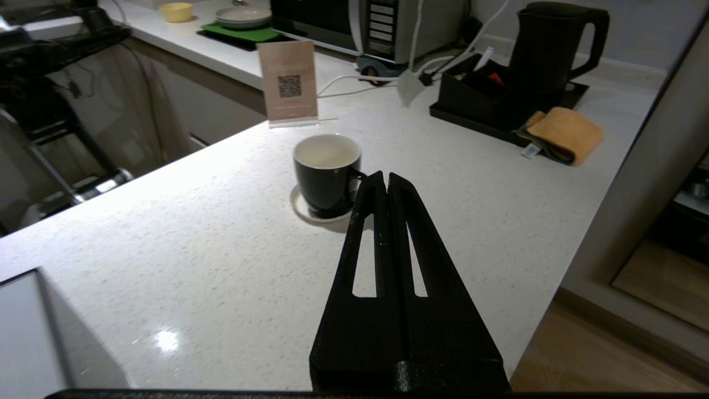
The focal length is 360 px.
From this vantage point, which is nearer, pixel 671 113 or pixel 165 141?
pixel 671 113

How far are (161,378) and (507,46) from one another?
44.05 inches

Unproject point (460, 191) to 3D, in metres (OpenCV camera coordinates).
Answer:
(0.167, -0.023, 0.571)

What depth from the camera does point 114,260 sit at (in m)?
0.45

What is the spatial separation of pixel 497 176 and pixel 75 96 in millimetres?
1453

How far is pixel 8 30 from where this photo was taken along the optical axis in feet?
3.11

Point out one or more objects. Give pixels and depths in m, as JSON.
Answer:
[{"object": "black tray", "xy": [498, 119], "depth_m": 0.697}]

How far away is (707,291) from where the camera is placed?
141.8 cm

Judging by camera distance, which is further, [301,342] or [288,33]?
[288,33]

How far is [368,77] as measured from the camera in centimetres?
86.9

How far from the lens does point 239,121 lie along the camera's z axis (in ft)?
3.77

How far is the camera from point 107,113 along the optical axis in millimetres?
1506

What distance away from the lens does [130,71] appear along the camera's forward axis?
1.50m

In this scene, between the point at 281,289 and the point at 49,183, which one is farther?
the point at 49,183

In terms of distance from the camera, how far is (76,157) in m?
1.39

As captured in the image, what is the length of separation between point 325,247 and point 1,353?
0.32m

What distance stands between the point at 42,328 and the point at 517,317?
0.42m

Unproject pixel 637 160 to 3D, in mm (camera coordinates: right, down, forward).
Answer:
(766, -123, 963)
